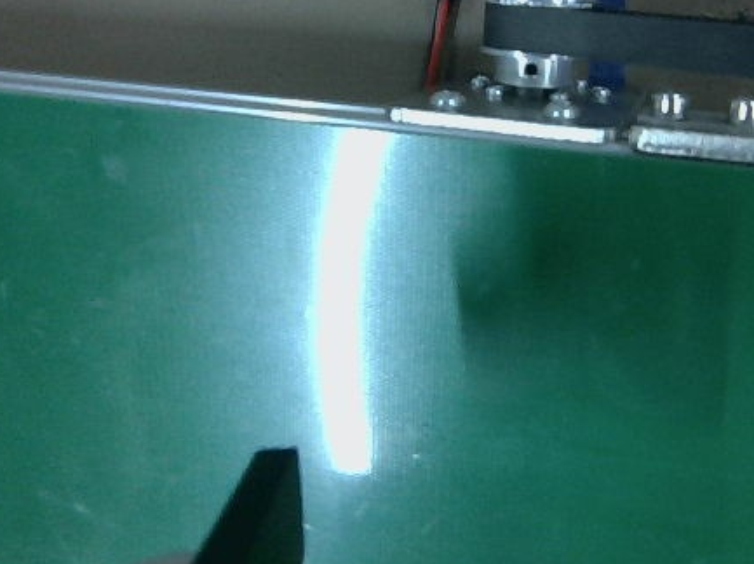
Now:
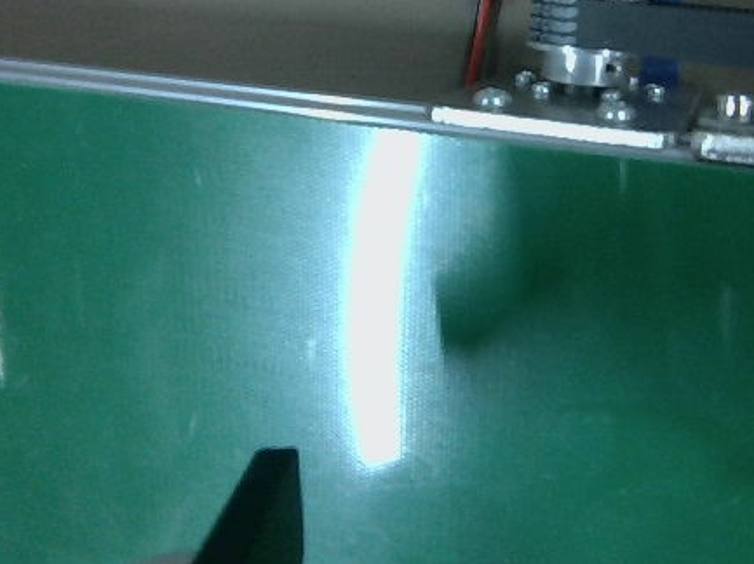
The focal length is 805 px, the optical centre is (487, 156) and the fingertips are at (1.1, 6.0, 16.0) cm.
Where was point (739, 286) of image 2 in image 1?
[687, 272]
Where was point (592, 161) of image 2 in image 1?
[542, 155]
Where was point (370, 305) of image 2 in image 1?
[340, 303]
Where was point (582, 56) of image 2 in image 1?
[532, 60]
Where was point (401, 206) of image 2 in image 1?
[367, 202]
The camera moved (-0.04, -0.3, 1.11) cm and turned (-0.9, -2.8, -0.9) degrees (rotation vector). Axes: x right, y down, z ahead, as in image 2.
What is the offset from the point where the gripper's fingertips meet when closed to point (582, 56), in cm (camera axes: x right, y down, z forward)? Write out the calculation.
Same point in image 1: (532, 60)
Lens distortion: small
With the camera's turn undone = (532, 60) rotated by (0.9, 2.8, 0.9) degrees = (573, 48)
Disparity in x = 573 - 582 = -9 px, too small to triangulate
Estimated depth ≈ 17.2 cm
Right of the camera = (x - centre x) × depth / focal length = (582 - 487) × 17.2 / 805 = 2.0 cm
Down from the camera = (y - centre y) × depth / focal length = (56 - 156) × 17.2 / 805 = -2.1 cm
From the fingertips = (right, down, depth) - fingertips = (2.0, -2.1, 17.2) - (1.1, 6.0, 16.0) = (0.9, -8.1, 1.2) cm
Is that point where the fingertips would close? no
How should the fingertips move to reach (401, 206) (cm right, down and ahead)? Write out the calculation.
Same point in image 1: (367, 202)
Lens distortion: small
With the camera's turn undone = (367, 202) rotated by (0.9, 2.8, 0.9) degrees = (406, 188)
Disparity in y = 188 - 206 = -18 px
Pixels from centre = 188 - 156 = 32 px
Depth = (focal length × move down - pixels from centre × move ahead) / disparity = (805 × (-0.3) - 32 × 1.11) / (-18) = (-241.5 - 35.52) / (-18) = -277.02 / (-18) = 15.4 cm
Right of the camera = (x - centre x) × depth / focal length = (401 - 487) × 15.4 / 805 = -1.6 cm
Down from the camera = (y - centre y) × depth / focal length = (206 - 156) × 15.4 / 805 = 1.0 cm
From the fingertips = (right, down, depth) - fingertips = (-1.6, 1.0, 15.4) - (1.1, 6.0, 16.0) = (-2.7, -5.0, -0.6) cm
Is that point where the fingertips would close? no
